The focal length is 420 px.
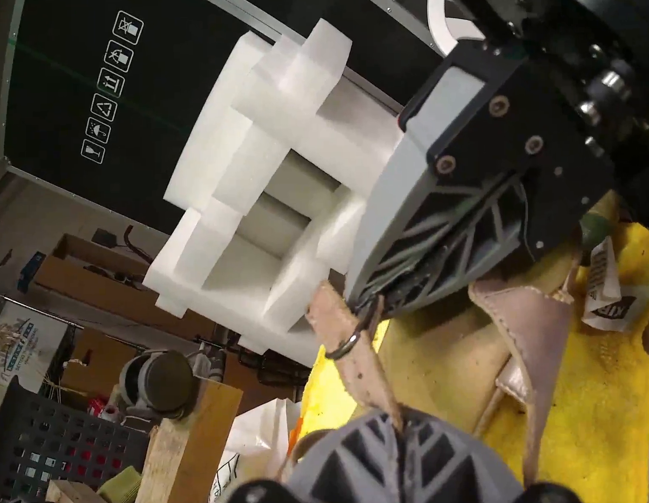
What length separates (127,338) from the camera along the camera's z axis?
7.766 feet

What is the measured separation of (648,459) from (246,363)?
1918 millimetres

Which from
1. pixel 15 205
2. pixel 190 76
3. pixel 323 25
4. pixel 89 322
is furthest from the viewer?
pixel 15 205

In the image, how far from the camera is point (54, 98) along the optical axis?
1.188m

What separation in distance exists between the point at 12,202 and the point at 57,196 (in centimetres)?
31.3

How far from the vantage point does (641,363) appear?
0.140 meters

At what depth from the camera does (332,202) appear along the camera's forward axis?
110.7cm

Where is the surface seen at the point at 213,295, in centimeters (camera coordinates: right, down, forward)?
(-30.0, 11.2, 114.3)

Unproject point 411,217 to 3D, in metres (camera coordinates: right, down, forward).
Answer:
(0.024, -0.010, 0.118)

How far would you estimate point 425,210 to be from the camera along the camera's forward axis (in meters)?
0.117

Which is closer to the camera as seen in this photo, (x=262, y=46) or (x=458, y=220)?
(x=458, y=220)

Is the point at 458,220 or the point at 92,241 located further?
the point at 92,241

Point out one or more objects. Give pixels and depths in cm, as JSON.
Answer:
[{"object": "strap", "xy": [364, 360], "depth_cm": 12.6}]

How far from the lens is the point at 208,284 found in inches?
45.29

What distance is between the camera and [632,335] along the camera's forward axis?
5.78 inches

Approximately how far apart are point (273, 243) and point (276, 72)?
0.606m

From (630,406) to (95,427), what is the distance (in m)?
0.731

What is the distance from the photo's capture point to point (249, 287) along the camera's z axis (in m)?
1.204
